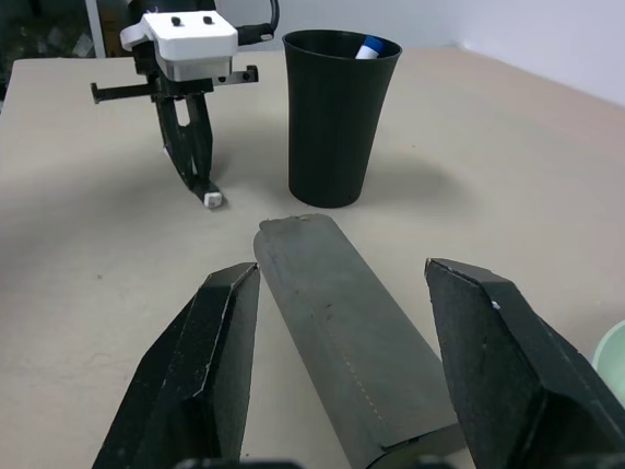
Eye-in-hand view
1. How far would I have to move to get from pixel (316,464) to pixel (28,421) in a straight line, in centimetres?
12.4 centimetres.
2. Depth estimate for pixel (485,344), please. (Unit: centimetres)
7.4 centimetres.
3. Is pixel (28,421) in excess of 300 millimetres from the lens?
Nope.
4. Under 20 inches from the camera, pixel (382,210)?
Yep.
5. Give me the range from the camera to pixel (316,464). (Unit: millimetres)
177 millimetres.
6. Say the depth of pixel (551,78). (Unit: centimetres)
73.5 centimetres.
